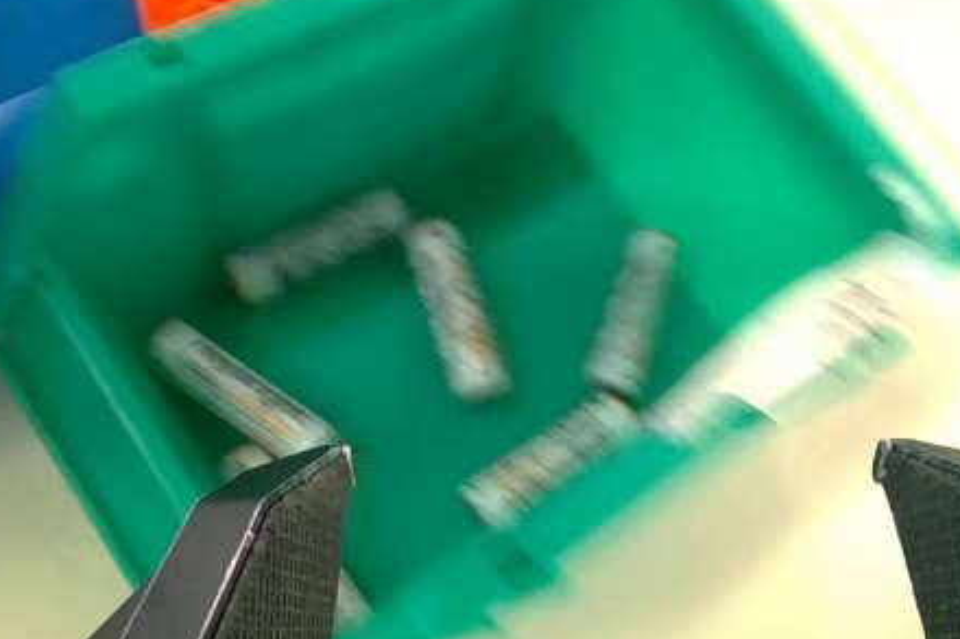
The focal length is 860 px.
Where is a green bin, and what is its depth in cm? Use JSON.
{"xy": [520, 51], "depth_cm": 22.6}
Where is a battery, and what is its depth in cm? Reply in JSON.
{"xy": [465, 339], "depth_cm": 22.2}
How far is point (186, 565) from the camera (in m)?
0.070
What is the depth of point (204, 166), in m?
0.184
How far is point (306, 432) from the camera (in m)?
0.205
